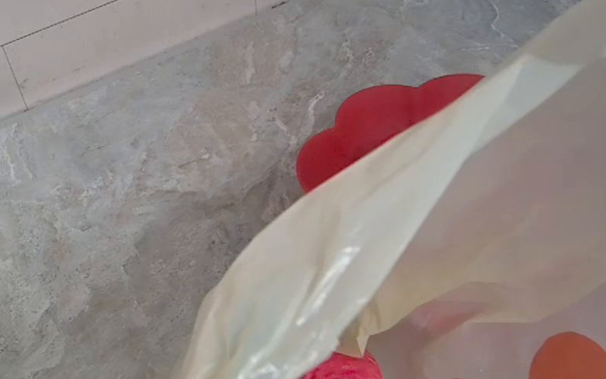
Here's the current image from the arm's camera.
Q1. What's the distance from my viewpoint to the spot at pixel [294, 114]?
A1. around 21.1 in

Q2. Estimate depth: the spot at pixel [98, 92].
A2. around 21.3 in

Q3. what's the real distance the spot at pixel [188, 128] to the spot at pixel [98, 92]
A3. around 4.8 in

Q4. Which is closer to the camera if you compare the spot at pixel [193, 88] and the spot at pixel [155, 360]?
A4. the spot at pixel [155, 360]

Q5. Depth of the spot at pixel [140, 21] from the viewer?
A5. around 23.6 in

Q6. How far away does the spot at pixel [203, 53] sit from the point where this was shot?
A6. around 23.2 in

